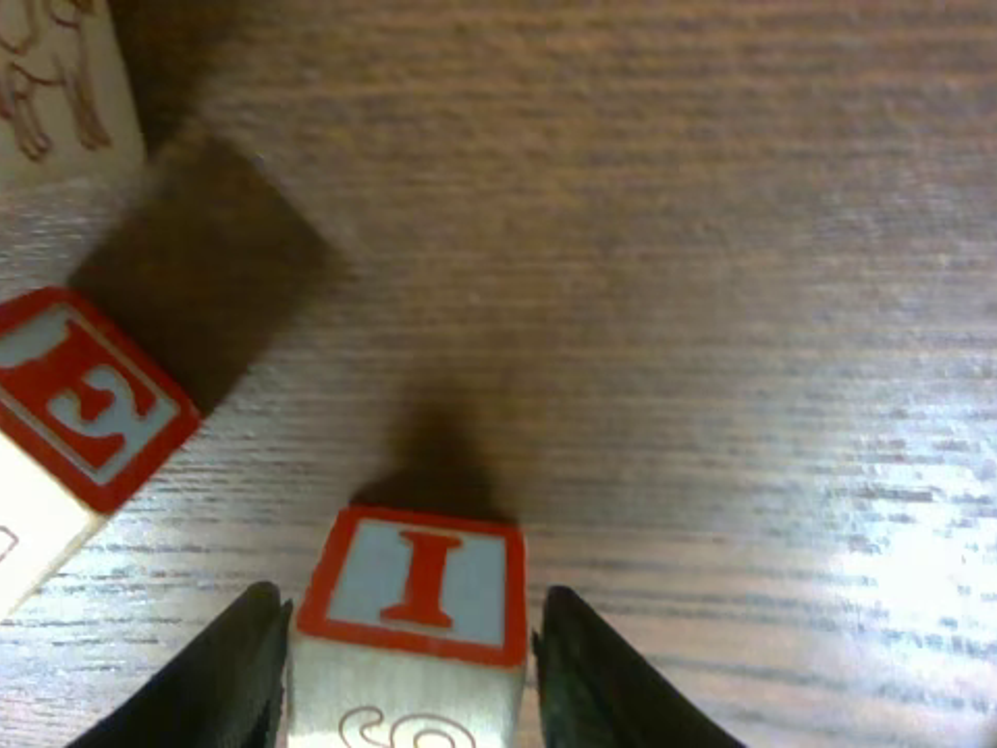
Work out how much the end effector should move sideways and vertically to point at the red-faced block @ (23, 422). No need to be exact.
left: 2 inches; up: 1 inch

